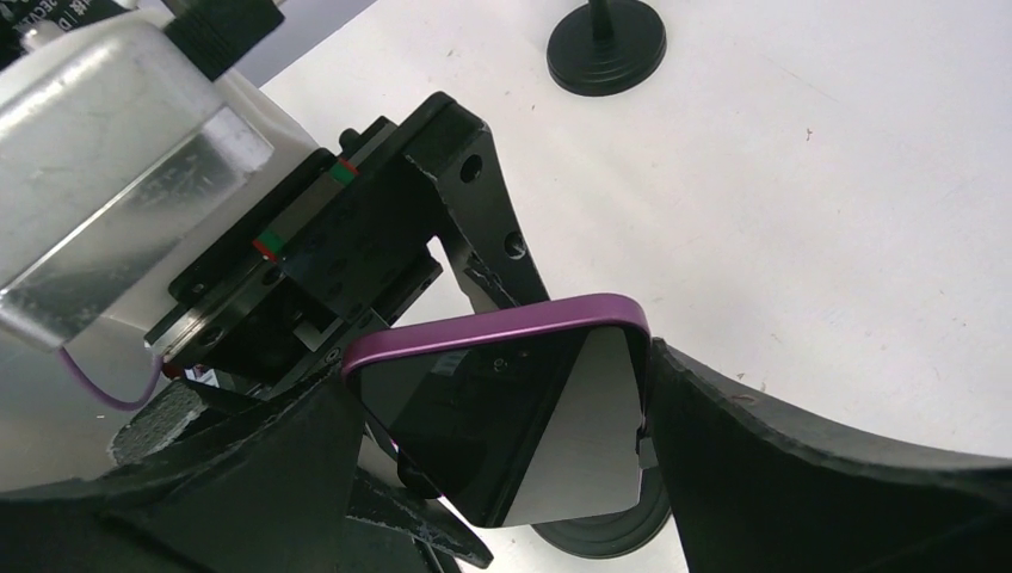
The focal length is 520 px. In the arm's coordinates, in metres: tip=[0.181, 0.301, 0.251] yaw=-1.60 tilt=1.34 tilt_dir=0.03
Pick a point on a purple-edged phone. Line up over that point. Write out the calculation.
Purple-edged phone: at (500, 393)
Where the gripper would land: (600, 459)
Error right in the image ≈ 0.003 m
Error up in the image ≈ -0.015 m, after correcting for the viewing angle (in raw pixels, the point is above the landing spot)
Image right, in the arm's axes = (cos(yaw), sin(yaw)) = (cos(-1.60), sin(-1.60)) = (-0.029, -1.000)
Image up, in the arm's axes = (-sin(yaw), cos(yaw)) = (1.000, -0.029)
Move = error right × image right + error up × image up = 0.003 × (-0.029, -1.000) + (-0.015) × (1.000, -0.029) = (-0.015, -0.003) m
Goal = tip + move = (0.181, 0.301) + (-0.015, -0.003) = (0.166, 0.298) m
Length of the move = √((-0.015)² + (-0.003)²) = 0.015 m
Already lined up (within 0.02 m)? 0.015 < 0.02, so yes
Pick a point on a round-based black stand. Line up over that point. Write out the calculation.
Round-based black stand: at (609, 38)
Where the gripper would land: (600, 459)
Error right in the image ≈ 0.043 m
Error up in the image ≈ 0.374 m
Image right, in the arm's axes = (cos(yaw), sin(yaw)) = (cos(-1.60), sin(-1.60)) = (-0.029, -1.000)
Image up, in the arm's axes = (-sin(yaw), cos(yaw)) = (1.000, -0.029)
Move = error right × image right + error up × image up = 0.043 × (-0.029, -1.000) + 0.374 × (1.000, -0.029) = (0.373, -0.054) m
Goal = tip + move = (0.181, 0.301) + (0.373, -0.054) = (0.554, 0.247) m
Length of the move = √(0.373² + (-0.054)²) = 0.377 m
Already lined up (within 0.02 m)? 0.377 ≥ 0.02, so no
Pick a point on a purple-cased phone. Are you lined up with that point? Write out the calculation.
Purple-cased phone: at (602, 309)
Where the gripper would land: (600, 459)
Error right in the image ≈ 0.032 m
Error up in the image ≈ -0.001 m
Image right, in the arm's axes = (cos(yaw), sin(yaw)) = (cos(-1.60), sin(-1.60)) = (-0.029, -1.000)
Image up, in the arm's axes = (-sin(yaw), cos(yaw)) = (1.000, -0.029)
Move = error right × image right + error up × image up = 0.032 × (-0.029, -1.000) + (-0.001) × (1.000, -0.029) = (-0.002, -0.032) m
Goal = tip + move = (0.181, 0.301) + (-0.002, -0.032) = (0.179, 0.269) m
Length of the move = √((-0.002)² + (-0.032)²) = 0.032 m
Lined up (within 0.02 m)? 0.032 ≥ 0.02, so no
